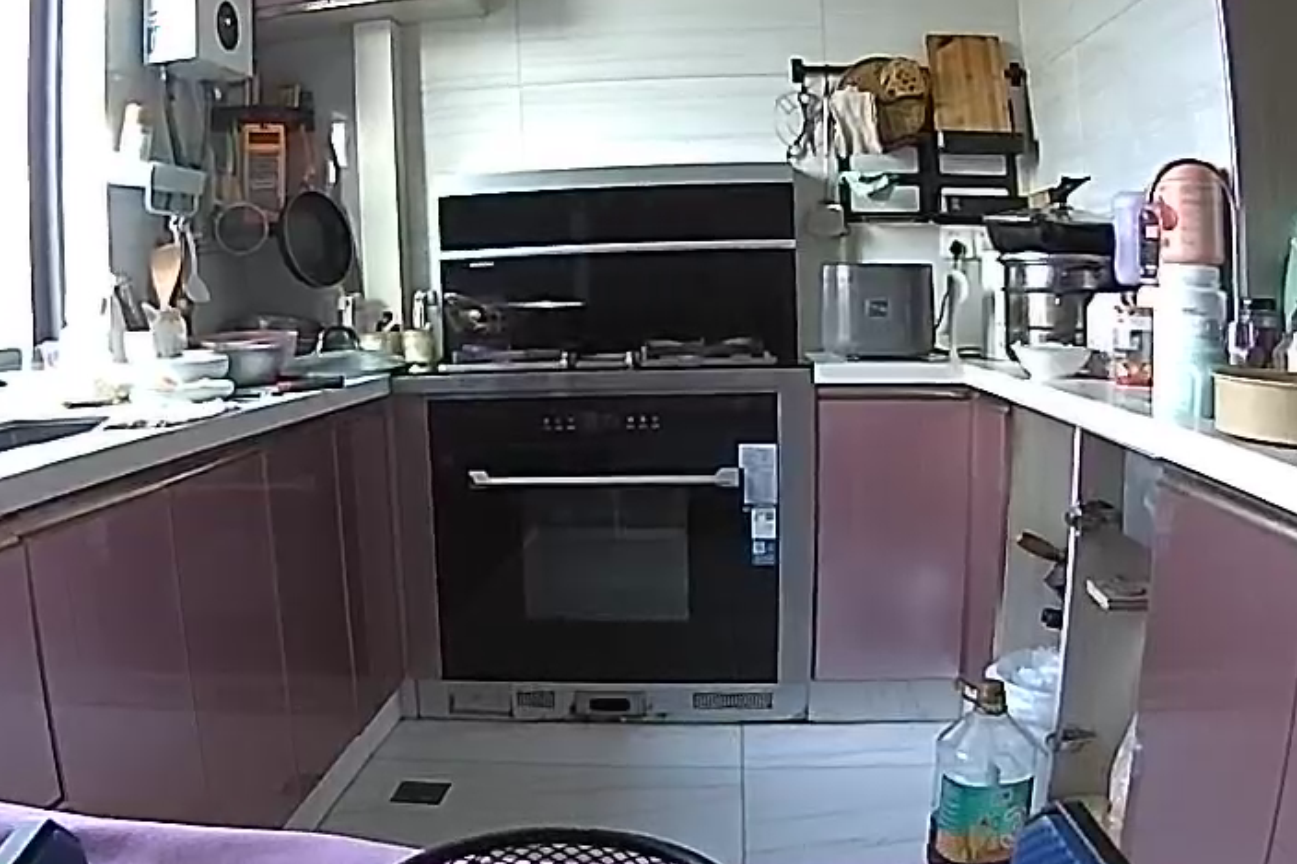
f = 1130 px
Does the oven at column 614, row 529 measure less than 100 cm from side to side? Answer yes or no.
Yes.
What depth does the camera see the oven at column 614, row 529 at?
About 239.5 cm.
